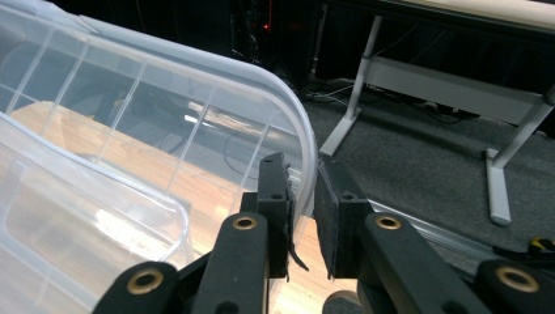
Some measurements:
[request] Looking at this photo, is pixel (478, 250) farther from the camera than pixel (339, 17)?
a) Yes
b) No
[reply] b) No
[request] How far is pixel (299, 47) from me, looking through this camera?
a) 1.60 m
b) 0.92 m
c) 0.30 m
d) 0.53 m
[reply] a) 1.60 m
[request] Please give distance of pixel (478, 250) from pixel (441, 73).
a) 0.38 m
b) 3.10 m
c) 1.53 m
d) 0.76 m
[reply] d) 0.76 m
[request] Give the depth of pixel (441, 73) relative to the camera.
a) 0.49 m
b) 1.28 m
c) 0.79 m
d) 0.30 m
[reply] b) 1.28 m
[request] I'd like the distance from the camera to pixel (338, 107).
a) 3.58 m
b) 7.52 m
c) 0.81 m
d) 1.70 m
[reply] d) 1.70 m
[request] Pixel (553, 118) is how far from the camera?
a) 3.37 m
b) 1.54 m
[reply] b) 1.54 m
[request] How far is pixel (553, 118) away from pixel (299, 47)?
a) 0.96 m
b) 1.44 m
c) 0.64 m
[reply] b) 1.44 m
